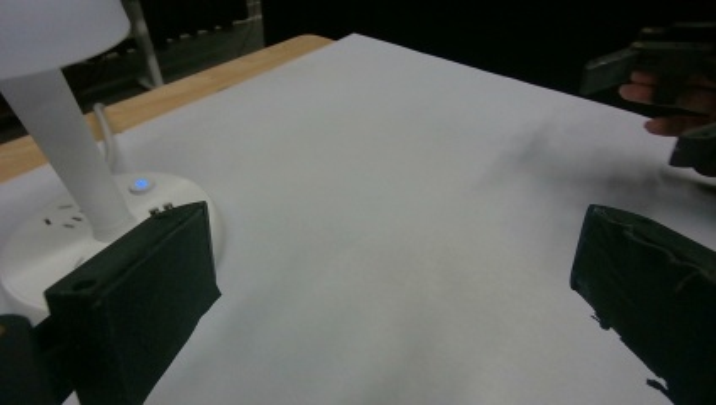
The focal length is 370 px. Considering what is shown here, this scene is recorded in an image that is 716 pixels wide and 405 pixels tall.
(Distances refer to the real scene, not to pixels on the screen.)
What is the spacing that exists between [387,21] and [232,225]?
0.95 metres

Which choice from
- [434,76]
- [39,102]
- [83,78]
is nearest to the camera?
[39,102]

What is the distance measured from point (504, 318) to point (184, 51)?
229.8 cm

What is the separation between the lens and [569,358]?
0.21m

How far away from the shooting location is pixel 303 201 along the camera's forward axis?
0.30m

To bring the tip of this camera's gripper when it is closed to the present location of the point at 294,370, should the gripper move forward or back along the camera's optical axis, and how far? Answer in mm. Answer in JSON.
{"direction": "forward", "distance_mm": 84}

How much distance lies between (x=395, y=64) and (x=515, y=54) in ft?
1.50

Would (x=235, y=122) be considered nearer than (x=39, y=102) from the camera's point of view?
No

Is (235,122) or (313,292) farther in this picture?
(235,122)

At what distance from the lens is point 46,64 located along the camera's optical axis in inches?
4.97

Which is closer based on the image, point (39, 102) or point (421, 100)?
point (39, 102)

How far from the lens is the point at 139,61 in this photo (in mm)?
1896

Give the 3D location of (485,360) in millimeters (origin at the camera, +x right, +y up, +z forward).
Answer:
(73, -90, 209)

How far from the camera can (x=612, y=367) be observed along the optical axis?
0.21 metres

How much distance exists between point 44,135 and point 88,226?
75 mm

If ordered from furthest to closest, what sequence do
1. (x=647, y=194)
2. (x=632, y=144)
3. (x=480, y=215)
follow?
(x=632, y=144)
(x=647, y=194)
(x=480, y=215)

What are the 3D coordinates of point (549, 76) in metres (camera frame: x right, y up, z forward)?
(0.420, 0.277, 0.800)

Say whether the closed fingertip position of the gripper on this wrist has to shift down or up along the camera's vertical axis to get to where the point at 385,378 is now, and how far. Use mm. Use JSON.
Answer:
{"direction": "down", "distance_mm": 88}

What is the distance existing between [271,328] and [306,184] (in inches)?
5.24

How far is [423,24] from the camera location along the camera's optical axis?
968mm

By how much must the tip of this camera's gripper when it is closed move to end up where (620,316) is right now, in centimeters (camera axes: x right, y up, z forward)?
(4.3, -1.5, -4.1)

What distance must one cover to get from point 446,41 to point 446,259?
0.83 metres

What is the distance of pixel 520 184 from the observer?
33.2cm

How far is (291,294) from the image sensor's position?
0.23m

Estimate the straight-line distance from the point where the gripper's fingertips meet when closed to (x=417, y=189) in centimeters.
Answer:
21.0

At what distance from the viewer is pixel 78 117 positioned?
17.4 cm

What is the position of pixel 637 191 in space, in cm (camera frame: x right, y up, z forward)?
(25.7, 1.0, 33.4)
